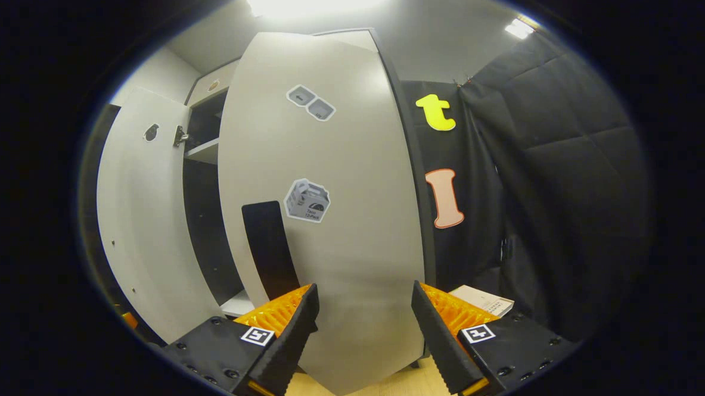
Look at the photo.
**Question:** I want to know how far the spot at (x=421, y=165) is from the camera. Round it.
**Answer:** about 28 centimeters

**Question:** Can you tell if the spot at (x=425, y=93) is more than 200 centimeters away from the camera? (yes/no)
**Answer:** no

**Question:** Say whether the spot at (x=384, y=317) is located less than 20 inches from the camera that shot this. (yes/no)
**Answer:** yes

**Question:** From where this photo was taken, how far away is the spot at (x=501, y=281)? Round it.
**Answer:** about 71 centimeters

